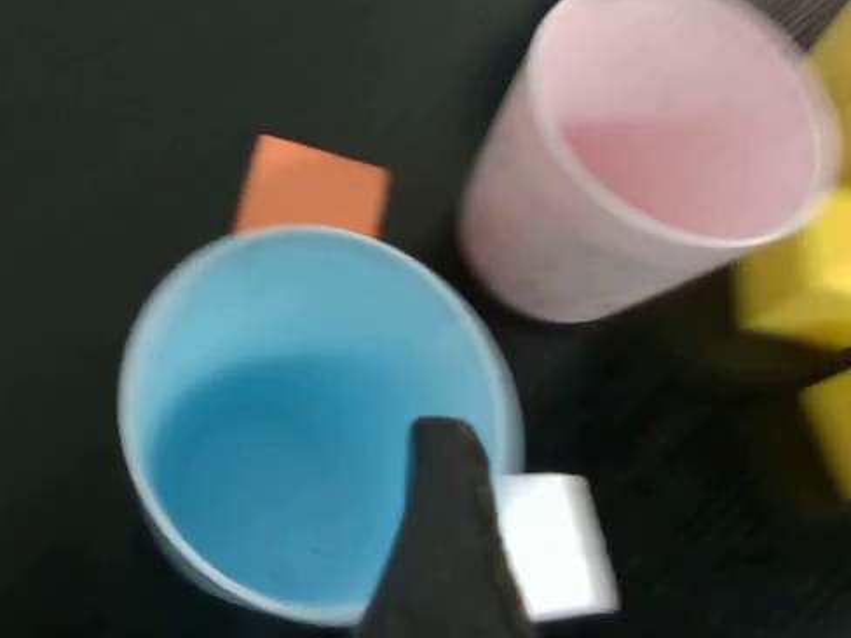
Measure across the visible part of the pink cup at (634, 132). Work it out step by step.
Actual size ~ 10.5 cm
Edge pixels: (461, 211), (803, 57)
Size in the image = sqrt((803 - 461)**2 + (211 - 57)**2) = 375 px
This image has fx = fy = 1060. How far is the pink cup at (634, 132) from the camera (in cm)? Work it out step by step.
Depth = focal length * actual size / size in the image = 1060 * 10.5 / 375 = 29.7 cm
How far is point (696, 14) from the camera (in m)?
0.30
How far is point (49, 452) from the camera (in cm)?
28.6
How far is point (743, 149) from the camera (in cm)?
30.1
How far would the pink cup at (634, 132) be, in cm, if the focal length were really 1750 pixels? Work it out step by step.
Depth = focal length * actual size / size in the image = 1750 * 10.5 / 375 = 49.0 cm
